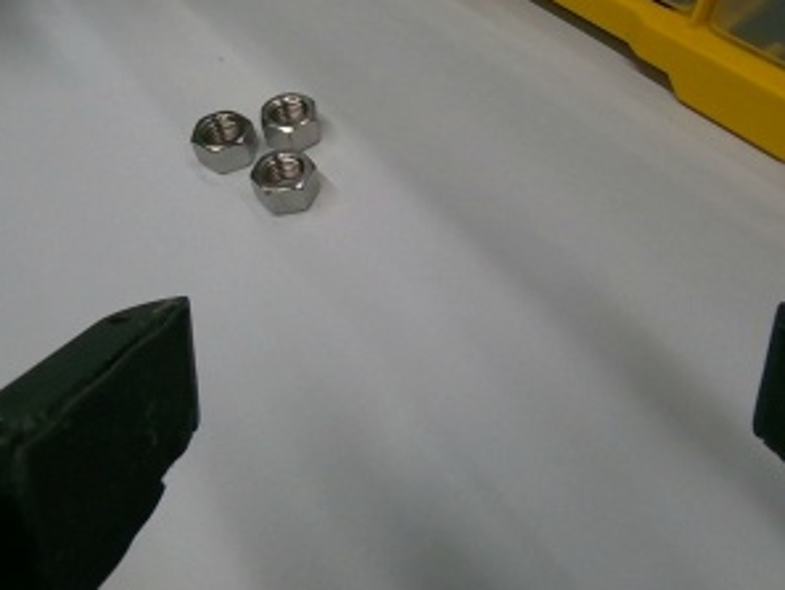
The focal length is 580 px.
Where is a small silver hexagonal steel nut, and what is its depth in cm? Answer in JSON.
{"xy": [284, 175], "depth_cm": 21.4}
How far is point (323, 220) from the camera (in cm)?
20.4
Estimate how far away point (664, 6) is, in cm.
24.0
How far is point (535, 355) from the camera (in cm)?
17.2
